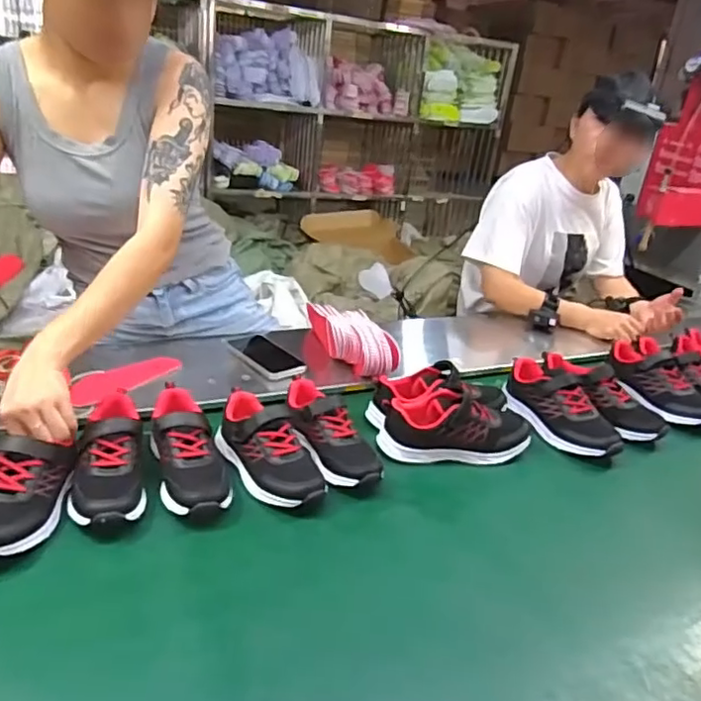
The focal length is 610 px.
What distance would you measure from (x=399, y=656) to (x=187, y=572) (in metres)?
0.242

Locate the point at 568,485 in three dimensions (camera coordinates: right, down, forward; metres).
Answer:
(0.315, 0.195, 0.879)

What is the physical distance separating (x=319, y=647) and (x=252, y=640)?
0.218 feet

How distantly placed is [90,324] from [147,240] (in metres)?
0.144

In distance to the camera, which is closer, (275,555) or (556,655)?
(556,655)

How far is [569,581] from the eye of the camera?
2.344 ft

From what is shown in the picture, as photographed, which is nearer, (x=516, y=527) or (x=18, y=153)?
(x=516, y=527)

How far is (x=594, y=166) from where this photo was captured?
4.419 feet

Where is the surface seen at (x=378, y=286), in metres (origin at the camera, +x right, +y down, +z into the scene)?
(0.105, -0.237, 2.258)

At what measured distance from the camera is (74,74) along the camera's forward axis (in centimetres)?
86.1

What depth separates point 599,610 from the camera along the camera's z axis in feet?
2.219

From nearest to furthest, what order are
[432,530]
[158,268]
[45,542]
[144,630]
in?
[144,630] < [45,542] < [432,530] < [158,268]

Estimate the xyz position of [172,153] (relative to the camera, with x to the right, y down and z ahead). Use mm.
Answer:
(-255, -282, 874)

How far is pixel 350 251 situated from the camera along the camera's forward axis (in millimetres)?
2399

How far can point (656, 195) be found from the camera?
155.3cm

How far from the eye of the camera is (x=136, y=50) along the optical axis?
836 mm

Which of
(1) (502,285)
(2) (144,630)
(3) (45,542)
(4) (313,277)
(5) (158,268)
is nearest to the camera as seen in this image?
(2) (144,630)

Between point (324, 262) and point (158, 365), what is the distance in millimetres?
1428

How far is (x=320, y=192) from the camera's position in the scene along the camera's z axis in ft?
9.315

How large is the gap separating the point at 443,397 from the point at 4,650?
0.605 meters

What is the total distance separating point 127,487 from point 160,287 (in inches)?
15.97

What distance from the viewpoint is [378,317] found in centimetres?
205.4

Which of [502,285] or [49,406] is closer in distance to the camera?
[49,406]
